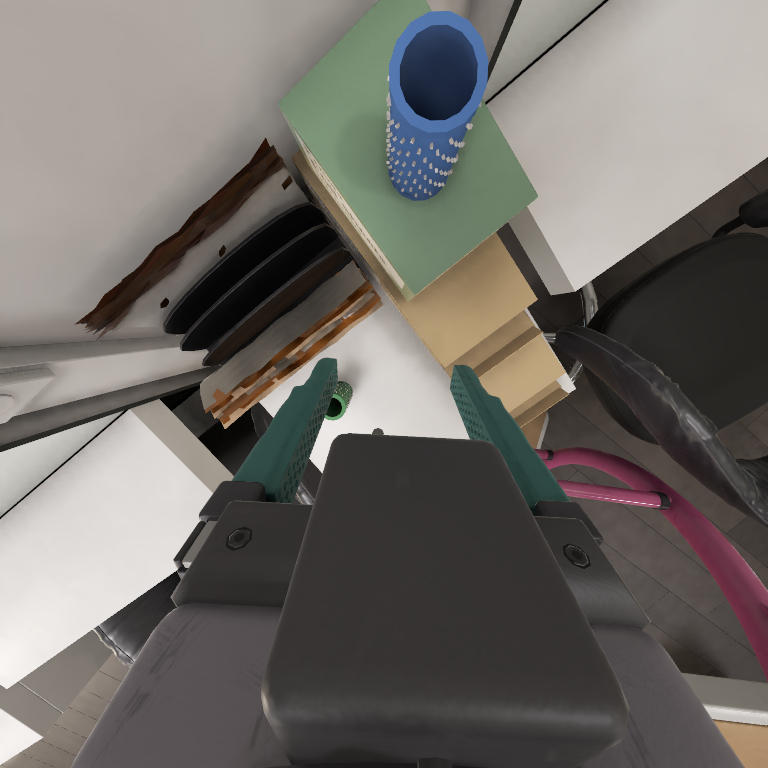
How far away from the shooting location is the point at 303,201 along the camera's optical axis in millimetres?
246

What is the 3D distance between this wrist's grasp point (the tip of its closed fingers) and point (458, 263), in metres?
0.130

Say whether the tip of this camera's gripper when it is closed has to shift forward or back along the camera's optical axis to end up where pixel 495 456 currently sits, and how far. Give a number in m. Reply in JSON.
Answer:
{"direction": "back", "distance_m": 0.122}

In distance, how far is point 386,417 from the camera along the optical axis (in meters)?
0.354

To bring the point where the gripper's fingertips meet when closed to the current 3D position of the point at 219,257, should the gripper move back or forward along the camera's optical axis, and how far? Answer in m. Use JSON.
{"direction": "forward", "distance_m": 0.068}

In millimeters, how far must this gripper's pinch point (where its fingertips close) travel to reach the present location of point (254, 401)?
158

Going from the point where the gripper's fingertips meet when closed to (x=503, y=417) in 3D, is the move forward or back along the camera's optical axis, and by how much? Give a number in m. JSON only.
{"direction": "back", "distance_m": 0.054}

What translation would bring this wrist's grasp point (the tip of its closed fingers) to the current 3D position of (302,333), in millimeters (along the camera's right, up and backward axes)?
(-77, 37, -65)

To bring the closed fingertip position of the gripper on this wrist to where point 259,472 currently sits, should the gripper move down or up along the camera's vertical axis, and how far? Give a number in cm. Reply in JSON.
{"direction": "down", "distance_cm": 3.3}

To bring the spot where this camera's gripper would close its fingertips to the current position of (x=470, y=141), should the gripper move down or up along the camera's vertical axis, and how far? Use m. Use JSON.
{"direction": "up", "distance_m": 0.137}

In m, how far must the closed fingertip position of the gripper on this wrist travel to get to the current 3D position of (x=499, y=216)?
0.118

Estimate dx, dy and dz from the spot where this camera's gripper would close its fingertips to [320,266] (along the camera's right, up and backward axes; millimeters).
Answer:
(-67, 106, -91)

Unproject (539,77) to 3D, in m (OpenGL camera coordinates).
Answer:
(0.156, 0.308, -0.271)

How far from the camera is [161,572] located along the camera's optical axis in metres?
0.414

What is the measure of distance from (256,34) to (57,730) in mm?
3542

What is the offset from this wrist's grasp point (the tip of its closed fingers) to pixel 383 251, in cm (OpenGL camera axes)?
(-0.7, 7.9, -0.6)

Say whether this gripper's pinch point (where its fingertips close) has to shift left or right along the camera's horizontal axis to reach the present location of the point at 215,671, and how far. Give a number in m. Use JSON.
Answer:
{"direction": "left", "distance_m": 0.030}

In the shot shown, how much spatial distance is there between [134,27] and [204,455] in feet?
1.394

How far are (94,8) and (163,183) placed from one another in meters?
0.084

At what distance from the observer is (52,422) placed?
284 millimetres
